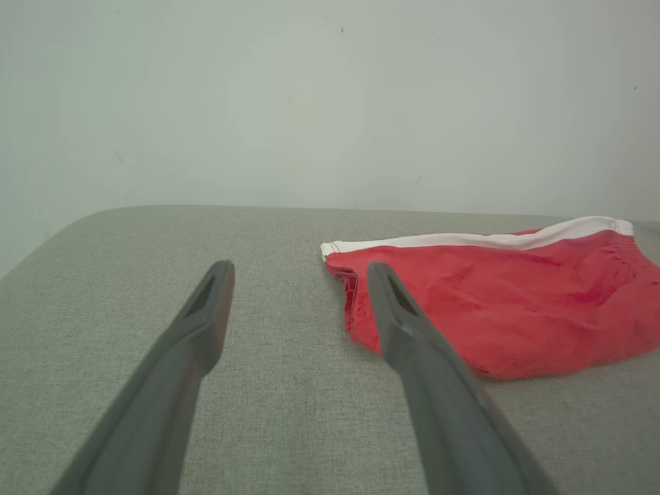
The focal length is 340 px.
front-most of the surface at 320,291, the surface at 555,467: The surface at 555,467.
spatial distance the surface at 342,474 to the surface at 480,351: 125 mm.
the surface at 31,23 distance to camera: 482 mm.
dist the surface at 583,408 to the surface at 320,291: 212 mm.
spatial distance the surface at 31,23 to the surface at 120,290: 546 mm.
